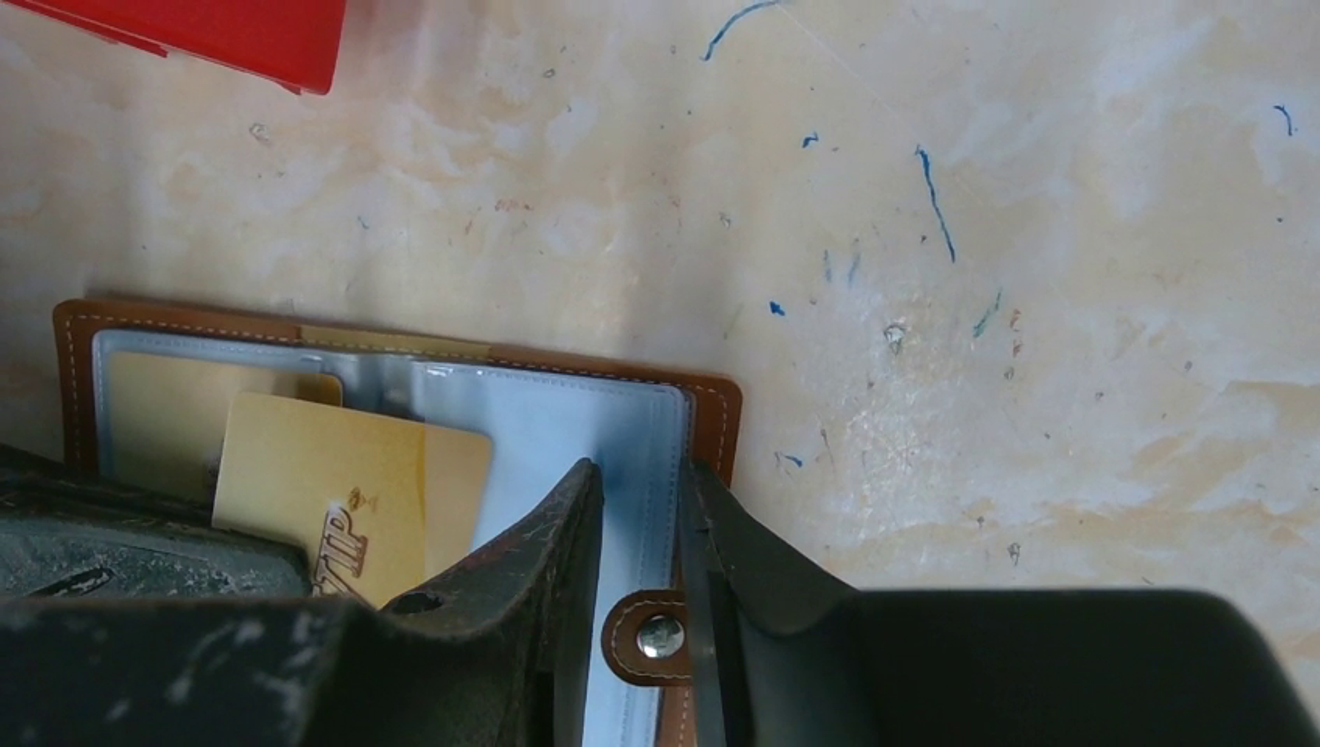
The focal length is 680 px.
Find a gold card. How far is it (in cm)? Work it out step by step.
Pixel: (351, 483)
Endpoints: (220, 480), (474, 529)
Size in the image = √((474 − 220)² + (529 − 480)²) = 259 px
Real size ≈ 5.4 cm
Distance = focal length × real size / size in the image = 680 × 5.4 / 259 = 14.2 cm
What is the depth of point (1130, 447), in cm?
14.3
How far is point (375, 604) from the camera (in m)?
0.152
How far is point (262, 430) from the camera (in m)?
0.142
